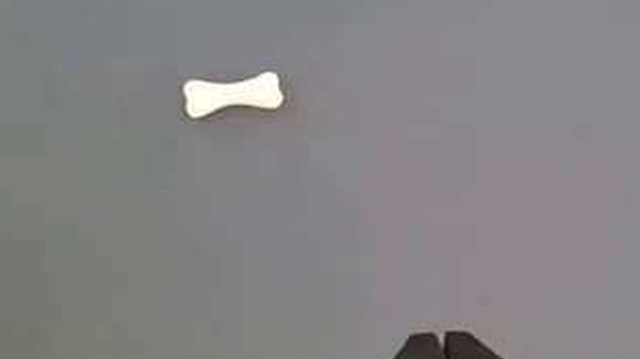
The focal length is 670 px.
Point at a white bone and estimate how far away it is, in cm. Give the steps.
Pixel: (254, 91)
Edges: (187, 100), (279, 89)
Size in pixels = √((279 - 187)² + (100 - 89)²) = 93 px
Actual size ≈ 2.4 cm
Depth = focal length × actual size / size in pixels = 670 × 2.4 / 93 = 17.3 cm
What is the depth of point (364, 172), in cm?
19.0
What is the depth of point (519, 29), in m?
0.196
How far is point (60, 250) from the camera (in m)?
0.175
